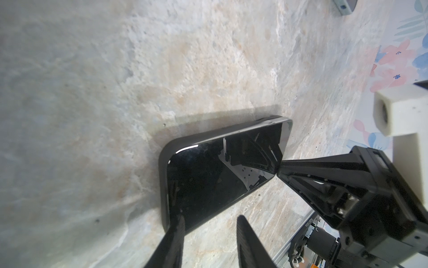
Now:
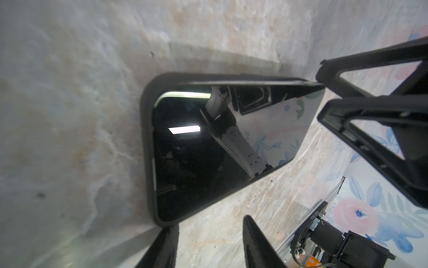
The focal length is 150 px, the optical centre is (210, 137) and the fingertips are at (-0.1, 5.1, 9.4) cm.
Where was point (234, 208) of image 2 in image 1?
[228, 221]
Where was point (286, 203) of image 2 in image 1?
[277, 213]
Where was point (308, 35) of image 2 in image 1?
[275, 84]
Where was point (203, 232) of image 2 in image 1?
[203, 243]
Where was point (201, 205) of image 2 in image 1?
[201, 219]
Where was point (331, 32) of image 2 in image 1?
[295, 76]
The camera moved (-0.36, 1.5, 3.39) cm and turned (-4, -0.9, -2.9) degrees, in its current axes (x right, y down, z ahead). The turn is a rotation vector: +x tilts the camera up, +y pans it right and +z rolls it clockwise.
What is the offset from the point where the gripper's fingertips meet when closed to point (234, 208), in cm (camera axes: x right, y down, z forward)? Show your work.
Same point in image 1: (228, 221)
Lens distortion: small
Without the rotation = (228, 221) rotated by (4, 0.9, 2.9) degrees = (226, 209)
Disparity in x = 226 - 234 = -8 px, too small to triangulate
Estimated depth ≈ 13.8 cm
Right of the camera ≈ 2.3 cm
Down from the camera ≈ 6.1 cm
From the fingertips = (right, down, depth) - fingertips = (2.3, 6.1, 13.8) - (-0.1, 5.1, 9.4) = (2.4, 1.0, 4.4) cm
Between the fingers? no
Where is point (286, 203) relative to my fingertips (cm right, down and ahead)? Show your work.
Same point in image 1: (277, 213)
Lens distortion: small
Without the rotation = (277, 213) rotated by (4, 0.9, 2.9) degrees = (274, 204)
Disparity in x = 274 - 286 = -12 px
Pixels from centre = 274 - 210 = 64 px
Depth = (focal length · move right - pixels from centre · move ahead) / disparity = (150 · (-0.36) - 64 · 3.39) / (-12) = (-54 - 216.96) / (-12) = -270.96 / (-12) = 22.6 cm
Right of the camera ≈ 11.6 cm
Down from the camera ≈ 9.3 cm
From the fingertips = (right, down, depth) - fingertips = (11.6, 9.3, 22.6) - (-0.1, 5.1, 9.4) = (11.7, 4.2, 13.2) cm
Between the fingers? no
